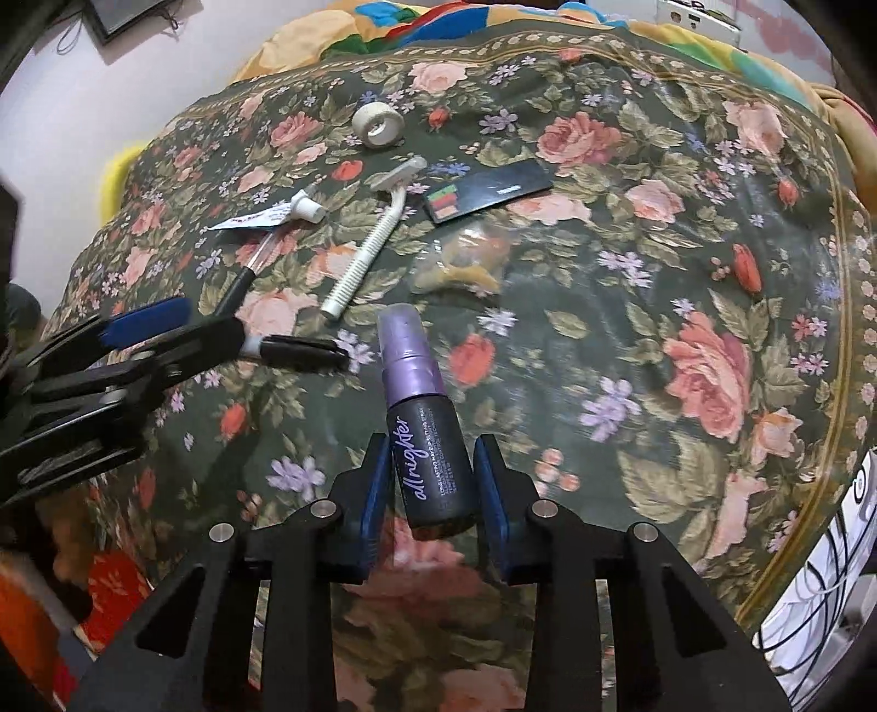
How wide must the gripper open to fit around the purple cap? Answer: ~0.018m
From this vantage point, how far off is the floral bedspread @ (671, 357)? Answer: ~0.120m
For this image, determine the depth of the purple cap. Answer: ~0.118m
